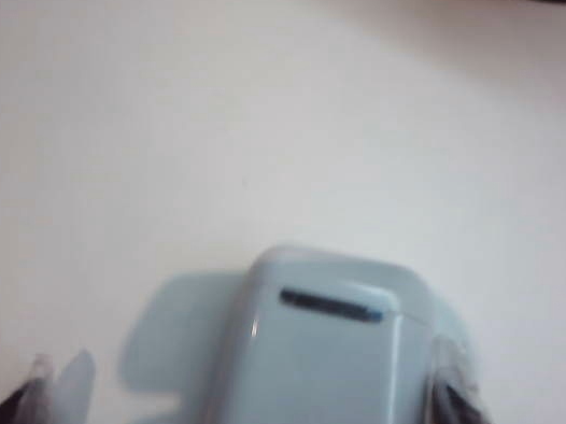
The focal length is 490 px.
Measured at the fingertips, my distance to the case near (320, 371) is 17 mm.
